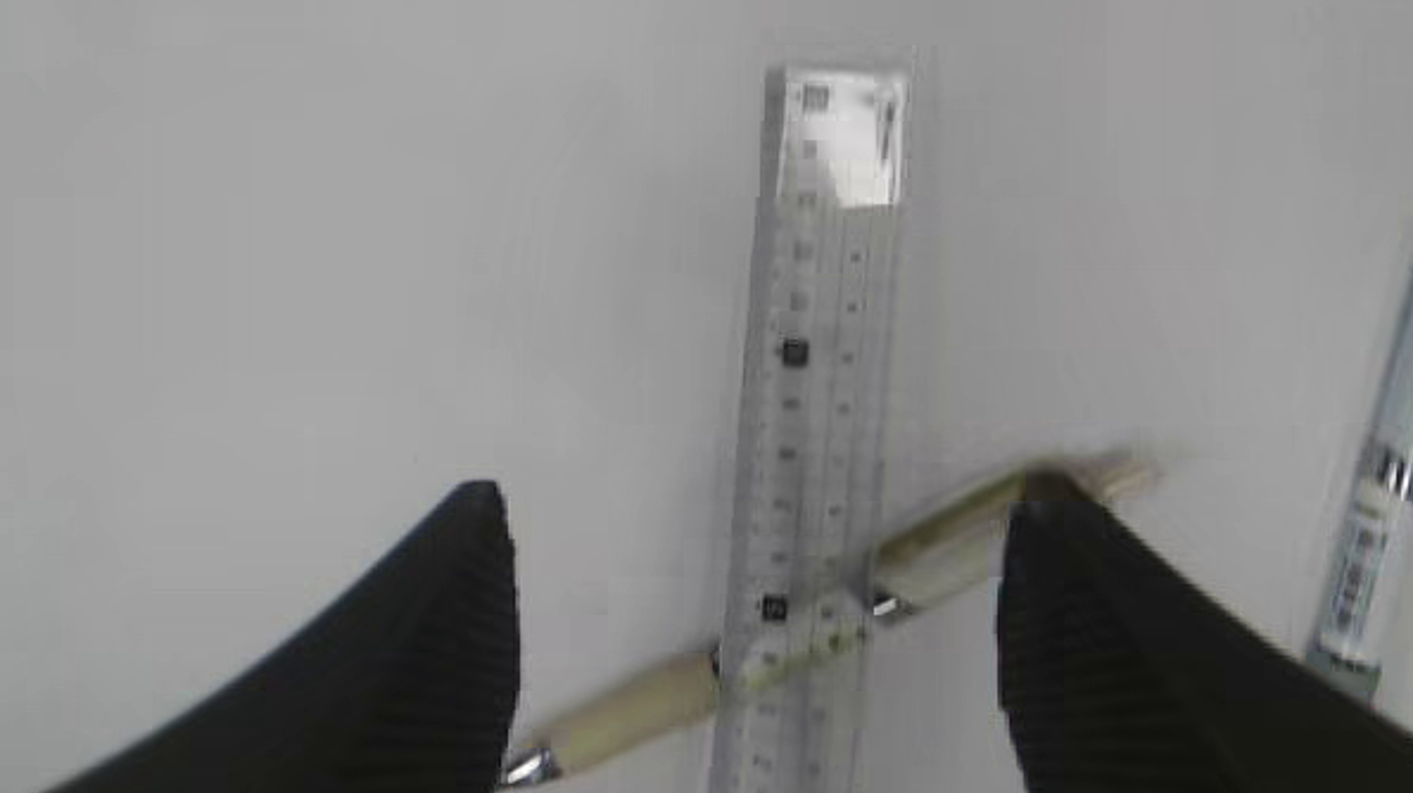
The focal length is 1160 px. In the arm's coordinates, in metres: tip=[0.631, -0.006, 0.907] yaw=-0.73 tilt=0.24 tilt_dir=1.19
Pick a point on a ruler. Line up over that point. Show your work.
Ruler: at (832, 150)
Going straight down, the gripper lands at: (791, 275)
Offset right in the image ≈ 0.008 m
Offset up in the image ≈ 0.025 m
Image right, in the arm's axes = (cos(yaw), sin(yaw)) = (cos(-0.73), sin(-0.73)) = (0.745, -0.667)
Image up, in the arm's axes = (-sin(yaw), cos(yaw)) = (0.667, 0.745)
Move = offset right × image right + offset up × image up = 0.008 × (0.745, -0.667) + 0.025 × (0.667, 0.745) = (0.023, 0.013) m
Goal = tip + move = (0.631, -0.006) + (0.023, 0.013) = (0.654, 0.007) m
Length of the move = √(0.023² + 0.013²) = 0.026 m
Already lined up (within 0.02 m)? 0.026 ≥ 0.02, so no
